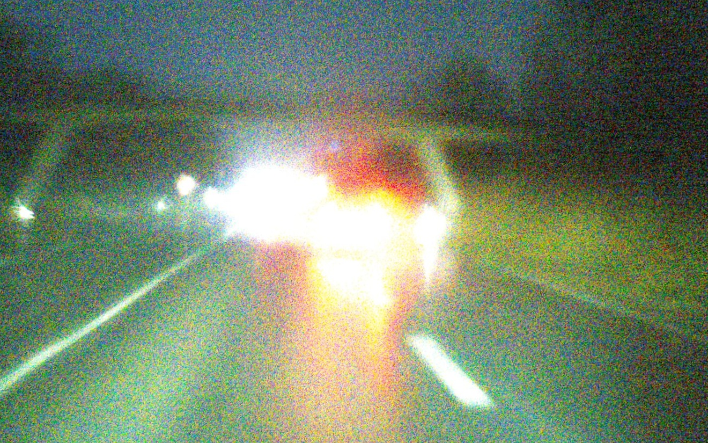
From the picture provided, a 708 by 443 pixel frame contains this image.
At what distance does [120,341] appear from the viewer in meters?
8.85

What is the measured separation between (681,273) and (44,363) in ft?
46.9

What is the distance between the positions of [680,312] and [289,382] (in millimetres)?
7893

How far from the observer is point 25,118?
45.2m

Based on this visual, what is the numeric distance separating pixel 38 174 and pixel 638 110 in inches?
1201

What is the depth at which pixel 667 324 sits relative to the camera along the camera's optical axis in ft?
38.7

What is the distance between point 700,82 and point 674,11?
2.24 meters

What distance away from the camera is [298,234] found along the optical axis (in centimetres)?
2159

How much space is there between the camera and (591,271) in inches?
802

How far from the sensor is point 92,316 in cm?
1075

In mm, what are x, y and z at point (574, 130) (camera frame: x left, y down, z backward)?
(-9507, -3757, -37929)

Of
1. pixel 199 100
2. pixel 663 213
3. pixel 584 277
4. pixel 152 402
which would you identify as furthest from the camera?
pixel 199 100

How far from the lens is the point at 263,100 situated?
145 feet

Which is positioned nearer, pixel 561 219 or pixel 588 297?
pixel 588 297

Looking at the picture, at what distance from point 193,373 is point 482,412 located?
2.50 m

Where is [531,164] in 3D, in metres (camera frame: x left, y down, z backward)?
(-7.89, -2.45, -38.98)

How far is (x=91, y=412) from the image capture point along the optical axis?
618 cm

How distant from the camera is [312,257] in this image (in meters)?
21.5

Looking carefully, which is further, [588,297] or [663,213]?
[663,213]

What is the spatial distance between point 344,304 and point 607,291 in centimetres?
755

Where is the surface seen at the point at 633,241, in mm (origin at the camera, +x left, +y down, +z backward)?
(-7536, 509, -23874)

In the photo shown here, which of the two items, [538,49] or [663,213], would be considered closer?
[663,213]

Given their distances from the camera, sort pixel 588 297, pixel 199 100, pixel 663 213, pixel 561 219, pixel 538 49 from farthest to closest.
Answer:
pixel 199 100 → pixel 538 49 → pixel 561 219 → pixel 663 213 → pixel 588 297
